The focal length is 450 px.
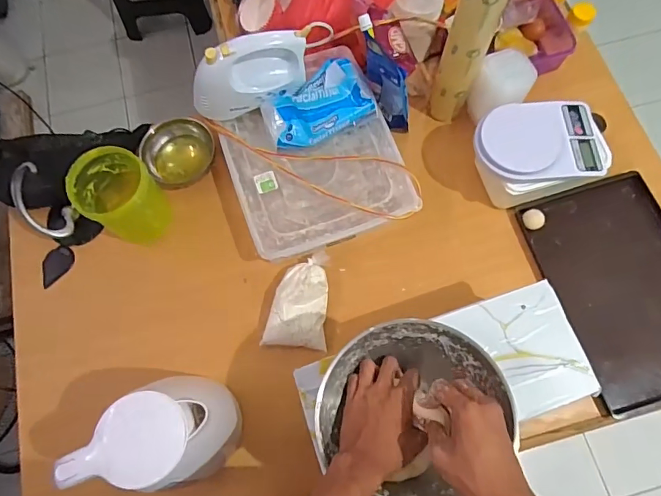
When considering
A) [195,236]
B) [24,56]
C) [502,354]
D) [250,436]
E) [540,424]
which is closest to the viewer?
[502,354]

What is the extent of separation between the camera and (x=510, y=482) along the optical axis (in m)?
0.41

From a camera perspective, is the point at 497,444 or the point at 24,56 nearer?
the point at 497,444

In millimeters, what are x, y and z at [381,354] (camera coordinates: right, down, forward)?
(65, 136, 578)

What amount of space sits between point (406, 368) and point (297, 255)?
0.928 ft

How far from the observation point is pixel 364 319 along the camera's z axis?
762 millimetres

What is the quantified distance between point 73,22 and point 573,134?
6.515 feet

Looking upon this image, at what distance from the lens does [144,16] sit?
5.663ft

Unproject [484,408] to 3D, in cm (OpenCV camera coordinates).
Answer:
(14.9, 15.5, 43.9)

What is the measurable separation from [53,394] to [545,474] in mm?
1331

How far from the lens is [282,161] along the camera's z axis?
2.582 ft

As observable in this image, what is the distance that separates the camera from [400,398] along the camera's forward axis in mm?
517

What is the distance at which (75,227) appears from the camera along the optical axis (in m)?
0.78

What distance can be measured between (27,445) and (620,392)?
0.92m

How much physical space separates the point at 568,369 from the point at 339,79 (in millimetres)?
557

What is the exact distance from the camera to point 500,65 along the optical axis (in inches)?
29.90

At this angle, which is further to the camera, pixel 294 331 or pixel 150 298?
pixel 150 298

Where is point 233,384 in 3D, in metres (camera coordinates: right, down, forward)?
(-0.163, 0.229, 0.764)

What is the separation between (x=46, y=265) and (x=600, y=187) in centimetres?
98.1

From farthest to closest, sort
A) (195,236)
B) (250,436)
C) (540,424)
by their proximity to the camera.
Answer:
(195,236)
(250,436)
(540,424)

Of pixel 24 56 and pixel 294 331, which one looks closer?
pixel 294 331

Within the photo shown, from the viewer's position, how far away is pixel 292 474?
2.588 feet

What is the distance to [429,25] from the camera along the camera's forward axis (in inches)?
32.58
